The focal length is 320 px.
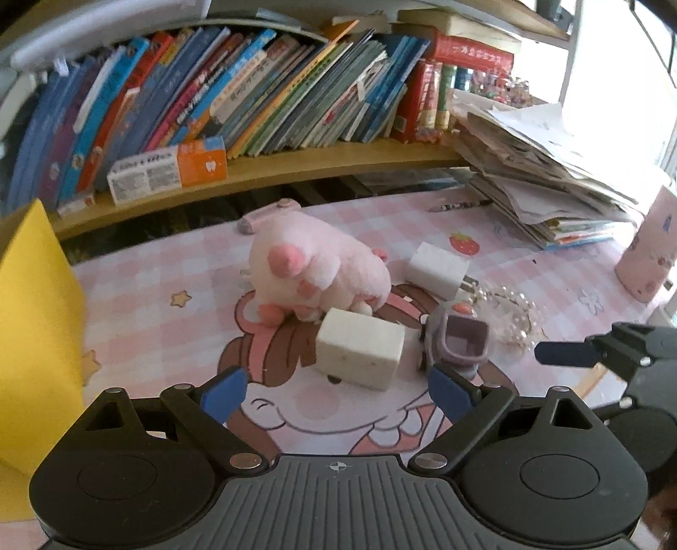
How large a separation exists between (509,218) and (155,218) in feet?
1.756

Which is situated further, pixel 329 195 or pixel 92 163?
pixel 329 195

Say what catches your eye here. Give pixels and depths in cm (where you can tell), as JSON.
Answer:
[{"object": "fuzzy pink plush toy", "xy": [315, 267], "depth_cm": 20.7}, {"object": "glossy pink cartoon-printed mat", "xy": [169, 271], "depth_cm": 28.4}, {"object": "small lilac-and-blue plastic toy truck", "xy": [459, 345], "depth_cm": 20.3}, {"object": "smooth yellow cardboard box", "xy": [38, 322]}, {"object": "white charger plug", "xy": [438, 271], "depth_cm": 27.4}, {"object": "pale off-white block", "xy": [359, 353], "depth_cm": 19.0}]

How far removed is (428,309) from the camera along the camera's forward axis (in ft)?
0.890

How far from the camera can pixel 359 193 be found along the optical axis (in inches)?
20.41

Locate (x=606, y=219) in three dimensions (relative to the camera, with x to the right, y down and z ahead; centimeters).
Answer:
(39.8, -10.7, 33.5)

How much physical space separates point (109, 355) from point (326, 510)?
0.251 meters

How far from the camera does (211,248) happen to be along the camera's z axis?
311 mm

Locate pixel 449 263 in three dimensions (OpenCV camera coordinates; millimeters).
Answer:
(102, -26, 280)

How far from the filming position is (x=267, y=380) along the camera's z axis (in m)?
0.214

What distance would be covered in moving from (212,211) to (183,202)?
14.1 cm

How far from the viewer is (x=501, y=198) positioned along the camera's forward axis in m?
0.403

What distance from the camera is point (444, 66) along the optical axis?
1.456 ft

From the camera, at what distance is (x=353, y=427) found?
7.61 inches

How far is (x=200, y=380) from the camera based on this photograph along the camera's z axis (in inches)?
8.16

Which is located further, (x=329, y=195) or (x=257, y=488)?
(x=329, y=195)

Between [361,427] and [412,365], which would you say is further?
[412,365]

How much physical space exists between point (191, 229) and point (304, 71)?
10.99 inches
